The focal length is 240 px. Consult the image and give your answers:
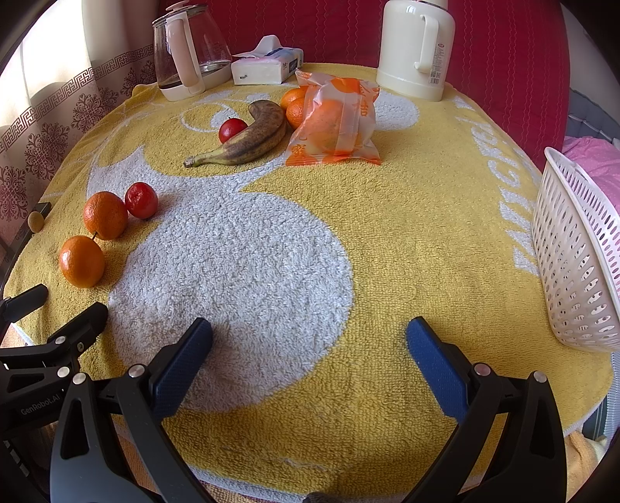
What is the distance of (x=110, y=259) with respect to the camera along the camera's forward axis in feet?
0.439

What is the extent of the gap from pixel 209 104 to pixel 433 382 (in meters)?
0.369

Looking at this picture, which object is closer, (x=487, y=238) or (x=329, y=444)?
(x=329, y=444)

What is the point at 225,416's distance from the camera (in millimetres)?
83

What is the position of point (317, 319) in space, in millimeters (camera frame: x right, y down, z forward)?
(5, 32, 113)

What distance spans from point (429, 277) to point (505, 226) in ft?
0.338

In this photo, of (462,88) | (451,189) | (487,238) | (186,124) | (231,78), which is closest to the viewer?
(487,238)

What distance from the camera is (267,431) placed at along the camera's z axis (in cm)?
8.0

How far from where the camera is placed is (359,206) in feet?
0.509

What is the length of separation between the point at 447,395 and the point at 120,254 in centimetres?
20.8

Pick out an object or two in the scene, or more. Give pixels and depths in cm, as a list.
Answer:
- yellow-and-white towel-covered table (407, 217): 14.9 cm
- spotted brown banana (248, 139): 17.3 cm

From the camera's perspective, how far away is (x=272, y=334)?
0.109 m

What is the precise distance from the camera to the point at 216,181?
0.176m

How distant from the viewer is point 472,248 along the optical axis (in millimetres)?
134

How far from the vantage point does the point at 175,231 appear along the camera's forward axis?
0.147m

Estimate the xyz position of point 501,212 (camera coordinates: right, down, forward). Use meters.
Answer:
(0.169, -0.036, 0.154)

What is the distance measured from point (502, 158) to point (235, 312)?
326mm

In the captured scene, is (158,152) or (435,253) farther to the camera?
(158,152)
